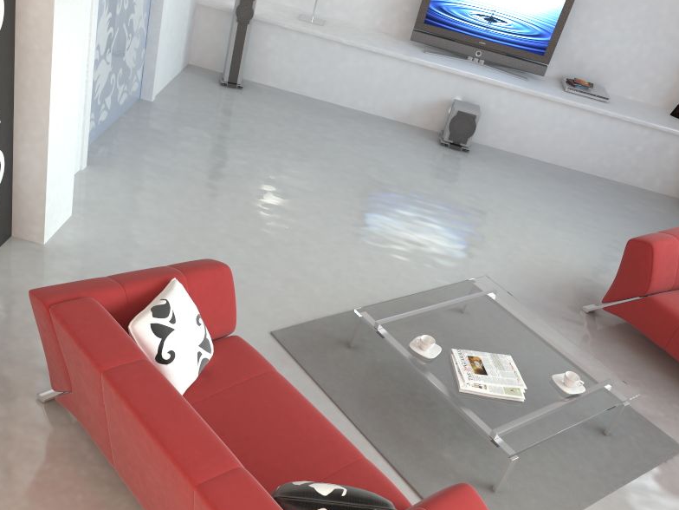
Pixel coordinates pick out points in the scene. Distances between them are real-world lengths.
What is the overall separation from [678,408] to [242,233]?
292 centimetres

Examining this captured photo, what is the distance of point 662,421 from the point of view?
4.54 m

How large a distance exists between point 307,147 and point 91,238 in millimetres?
2464

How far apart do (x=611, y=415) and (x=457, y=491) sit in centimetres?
210

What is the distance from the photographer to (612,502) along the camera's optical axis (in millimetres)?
3846

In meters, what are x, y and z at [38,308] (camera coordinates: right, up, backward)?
(-1.19, -0.21, -2.97)

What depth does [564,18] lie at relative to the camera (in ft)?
24.4

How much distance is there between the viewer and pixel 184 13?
7.04 meters

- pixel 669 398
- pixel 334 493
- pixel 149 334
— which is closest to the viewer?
pixel 334 493

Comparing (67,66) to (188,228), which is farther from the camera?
(188,228)

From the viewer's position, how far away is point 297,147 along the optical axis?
21.6 feet

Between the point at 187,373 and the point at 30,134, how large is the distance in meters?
1.85

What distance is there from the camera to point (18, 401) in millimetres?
3410

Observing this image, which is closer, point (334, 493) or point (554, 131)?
point (334, 493)

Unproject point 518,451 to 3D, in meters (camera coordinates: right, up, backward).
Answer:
(0.82, -0.90, -3.54)

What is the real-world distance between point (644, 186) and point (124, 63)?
5.08 metres

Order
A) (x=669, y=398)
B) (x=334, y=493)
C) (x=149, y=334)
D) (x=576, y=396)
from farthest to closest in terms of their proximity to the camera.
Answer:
(x=669, y=398) → (x=576, y=396) → (x=149, y=334) → (x=334, y=493)

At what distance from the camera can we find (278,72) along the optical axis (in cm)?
762

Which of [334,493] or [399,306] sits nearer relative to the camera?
[334,493]

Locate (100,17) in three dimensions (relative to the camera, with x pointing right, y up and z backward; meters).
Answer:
(-1.64, 1.62, -5.23)

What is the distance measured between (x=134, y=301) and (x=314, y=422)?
0.91m

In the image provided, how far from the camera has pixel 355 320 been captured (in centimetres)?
460

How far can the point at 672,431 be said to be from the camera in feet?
14.7
